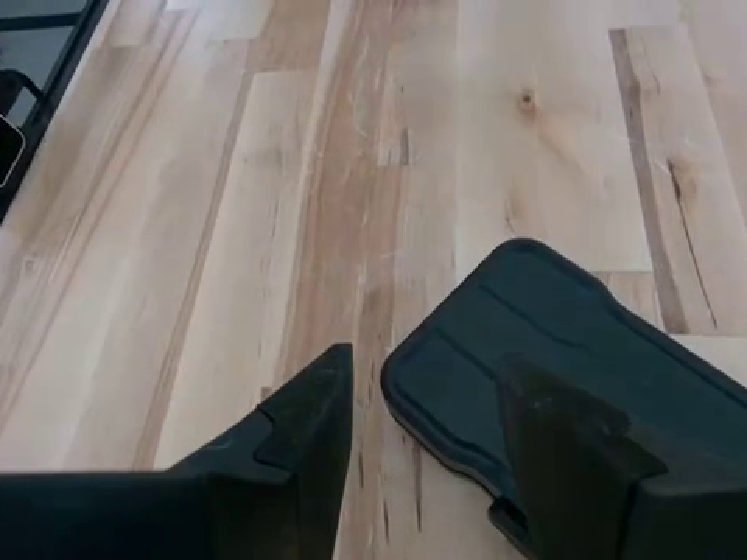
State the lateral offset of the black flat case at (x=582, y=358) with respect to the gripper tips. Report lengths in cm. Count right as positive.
+6.4

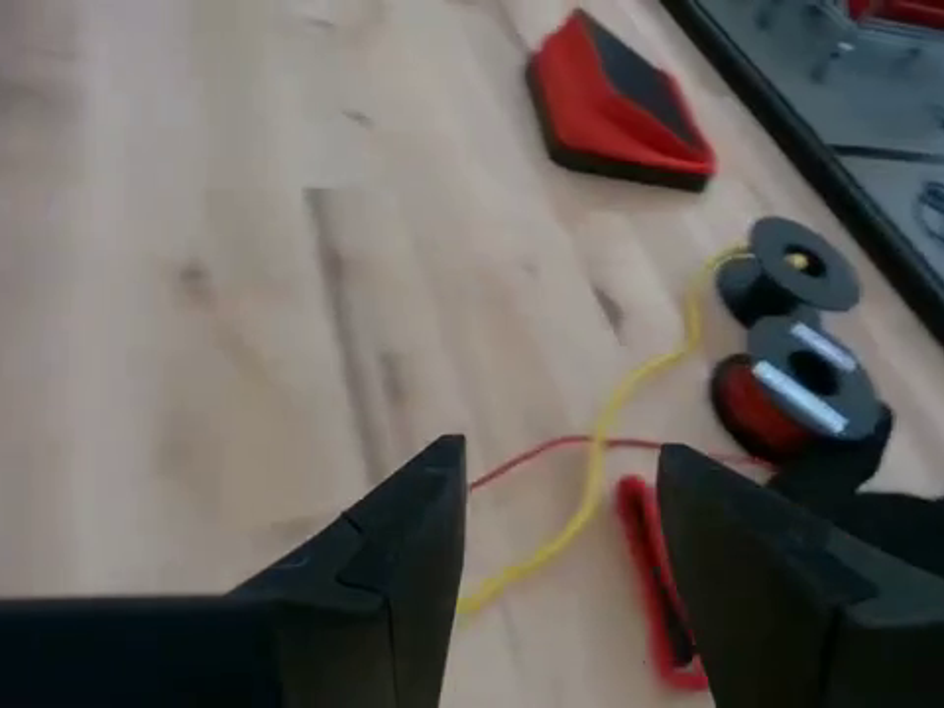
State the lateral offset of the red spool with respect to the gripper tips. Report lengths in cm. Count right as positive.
+10.5

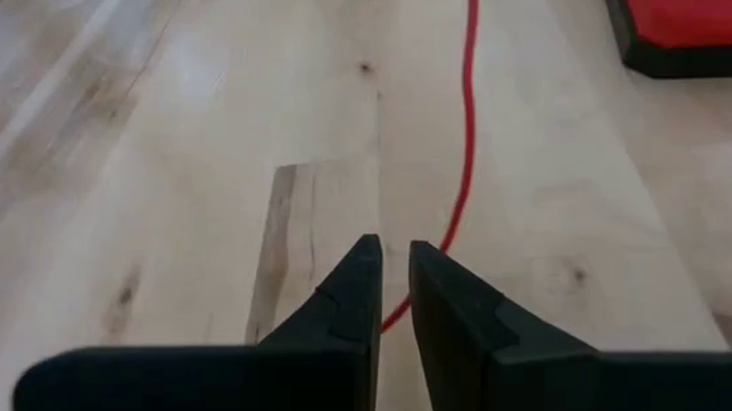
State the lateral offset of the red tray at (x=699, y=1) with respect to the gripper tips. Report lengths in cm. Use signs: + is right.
+11.0

